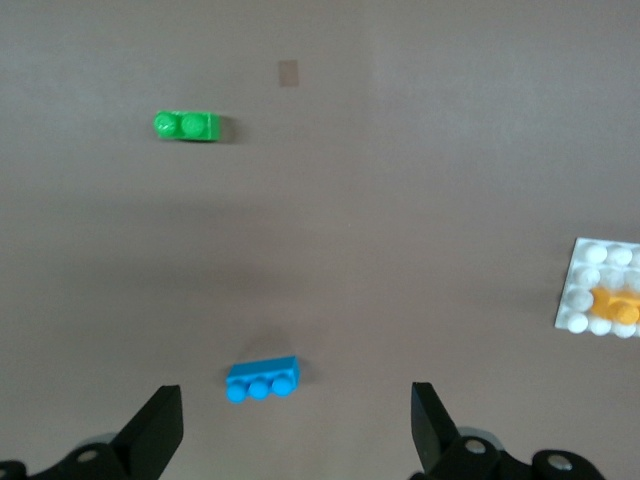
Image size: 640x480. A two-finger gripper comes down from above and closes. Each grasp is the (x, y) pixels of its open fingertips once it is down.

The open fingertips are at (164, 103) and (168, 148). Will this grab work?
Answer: Yes

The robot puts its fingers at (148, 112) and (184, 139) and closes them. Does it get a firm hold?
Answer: No

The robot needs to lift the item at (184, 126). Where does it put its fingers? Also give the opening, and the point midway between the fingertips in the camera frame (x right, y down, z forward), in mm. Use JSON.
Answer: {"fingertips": [[187, 104], [191, 148]], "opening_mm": 50, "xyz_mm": [-160, -141, 463]}

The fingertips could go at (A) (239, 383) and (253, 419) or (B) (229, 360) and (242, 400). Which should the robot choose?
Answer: B

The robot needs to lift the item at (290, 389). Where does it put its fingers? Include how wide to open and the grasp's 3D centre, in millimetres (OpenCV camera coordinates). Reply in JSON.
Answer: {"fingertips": [[257, 353], [272, 400]], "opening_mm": 76, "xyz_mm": [-81, 186, 541]}

